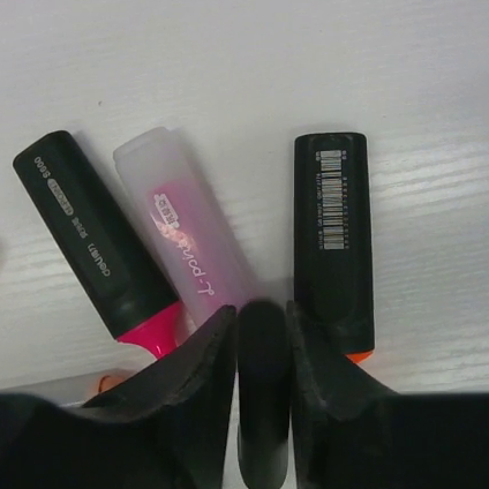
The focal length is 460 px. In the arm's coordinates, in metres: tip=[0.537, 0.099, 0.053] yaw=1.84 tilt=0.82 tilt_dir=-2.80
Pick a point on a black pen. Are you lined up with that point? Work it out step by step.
Black pen: pixel (264, 426)
Going straight down, the gripper lands at: (260, 314)
Offset right in the picture ≈ 0.003 m
Offset up in the picture ≈ -0.030 m
Picture right, in the arm's axes = (cos(yaw), sin(yaw)) = (cos(1.84), sin(1.84)) = (-0.266, 0.964)
Picture up, in the arm's axes = (-sin(yaw), cos(yaw)) = (-0.964, -0.266)
Move = offset right · picture right + offset up · picture up = 0.003 · (-0.266, 0.964) + (-0.030) · (-0.964, -0.266) = (0.028, 0.011) m
New position = tip + move = (0.537, 0.099) + (0.028, 0.011) = (0.565, 0.110) m
Length of the move = √(0.028² + 0.011²) = 0.030 m
Lined up (within 0.02 m)? 0.030 ≥ 0.02, so no
